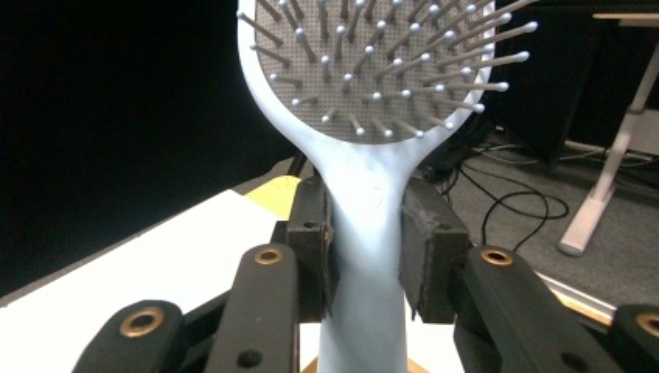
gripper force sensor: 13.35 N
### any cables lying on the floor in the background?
Yes, on the carpet.

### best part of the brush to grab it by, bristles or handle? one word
Handle

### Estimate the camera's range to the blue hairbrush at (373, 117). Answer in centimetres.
8.8 cm

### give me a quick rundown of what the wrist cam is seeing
A pale blue paddle hairbrush with a grey pad is held upright between the black gripper jaws. Below it is a white surface with a bit of yellow showing. The background is dark, with grey carpet, loose black cables and a light-coloured stand leg on the right.

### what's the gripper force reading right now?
The gripper force sensor reads 13.35 N.

